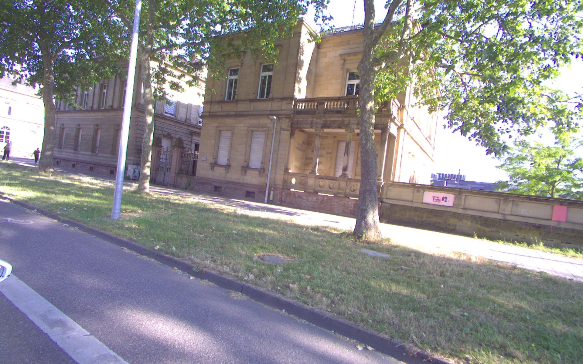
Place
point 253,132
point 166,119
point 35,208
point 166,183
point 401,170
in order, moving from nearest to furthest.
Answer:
point 35,208, point 401,170, point 253,132, point 166,183, point 166,119

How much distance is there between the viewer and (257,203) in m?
16.1

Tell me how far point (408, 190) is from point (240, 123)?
10.2 metres

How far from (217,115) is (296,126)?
229 inches

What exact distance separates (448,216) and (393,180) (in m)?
3.43

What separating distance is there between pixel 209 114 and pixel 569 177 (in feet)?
65.7

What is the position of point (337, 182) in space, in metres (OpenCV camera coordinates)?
(2.17, -0.35, 14.40)

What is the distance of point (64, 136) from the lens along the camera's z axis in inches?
1203

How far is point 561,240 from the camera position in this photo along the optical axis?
10187 millimetres

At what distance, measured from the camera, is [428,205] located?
1242 centimetres

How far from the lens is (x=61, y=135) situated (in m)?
30.7

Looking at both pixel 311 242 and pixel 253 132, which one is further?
pixel 253 132

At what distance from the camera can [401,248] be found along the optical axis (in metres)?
7.33

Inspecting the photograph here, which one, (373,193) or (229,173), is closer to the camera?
(373,193)

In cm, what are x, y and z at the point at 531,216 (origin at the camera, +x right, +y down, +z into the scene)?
(855, 90, 1072)

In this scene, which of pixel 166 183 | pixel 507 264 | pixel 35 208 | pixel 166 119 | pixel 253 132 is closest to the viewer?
pixel 507 264

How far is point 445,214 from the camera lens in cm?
1203

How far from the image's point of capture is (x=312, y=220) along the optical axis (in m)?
11.3

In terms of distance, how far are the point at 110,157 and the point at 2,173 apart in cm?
930

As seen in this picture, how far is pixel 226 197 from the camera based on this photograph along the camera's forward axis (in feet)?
58.7

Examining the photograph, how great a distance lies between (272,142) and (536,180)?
14.3m

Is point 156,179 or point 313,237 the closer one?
point 313,237

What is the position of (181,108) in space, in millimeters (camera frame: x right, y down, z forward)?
(-9903, -7011, 26592)
